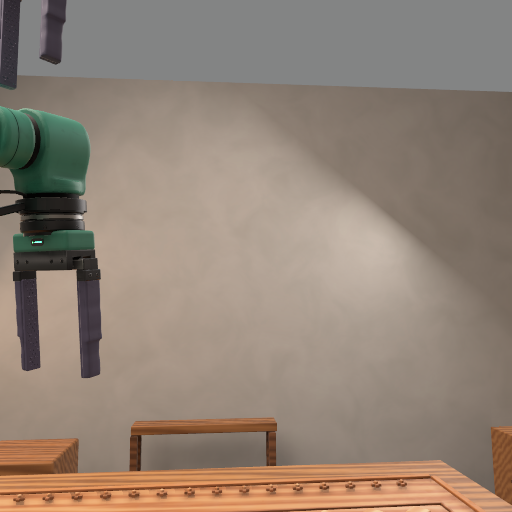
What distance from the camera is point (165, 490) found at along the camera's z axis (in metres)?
1.344

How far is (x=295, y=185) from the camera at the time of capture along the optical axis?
344.3 centimetres

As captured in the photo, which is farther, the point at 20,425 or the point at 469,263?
the point at 469,263

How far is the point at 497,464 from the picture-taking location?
2.870m

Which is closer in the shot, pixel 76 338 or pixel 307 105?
pixel 76 338

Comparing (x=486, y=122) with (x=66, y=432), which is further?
(x=486, y=122)

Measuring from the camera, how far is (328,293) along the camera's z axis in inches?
132.62

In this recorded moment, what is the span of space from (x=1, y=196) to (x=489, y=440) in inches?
146.23

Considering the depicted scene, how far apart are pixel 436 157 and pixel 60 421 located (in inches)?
124.84

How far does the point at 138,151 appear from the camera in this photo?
337.5cm

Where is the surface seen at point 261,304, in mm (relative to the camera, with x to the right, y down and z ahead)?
(38, 332, 3319)

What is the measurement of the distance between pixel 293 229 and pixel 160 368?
130.5 cm

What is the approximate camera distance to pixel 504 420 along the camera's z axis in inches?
132.53

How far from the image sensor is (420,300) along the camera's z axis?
3.419 meters

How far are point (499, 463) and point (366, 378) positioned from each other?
0.906 meters

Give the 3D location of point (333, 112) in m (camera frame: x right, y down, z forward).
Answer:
(0.565, -1.046, 3.536)

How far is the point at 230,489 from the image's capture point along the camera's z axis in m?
1.348

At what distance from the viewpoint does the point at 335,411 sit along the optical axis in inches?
128.87

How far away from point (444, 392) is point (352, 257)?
1124mm

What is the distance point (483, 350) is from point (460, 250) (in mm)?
721

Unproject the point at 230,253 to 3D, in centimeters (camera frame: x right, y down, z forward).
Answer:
(-17.6, -1.7, 334.3)
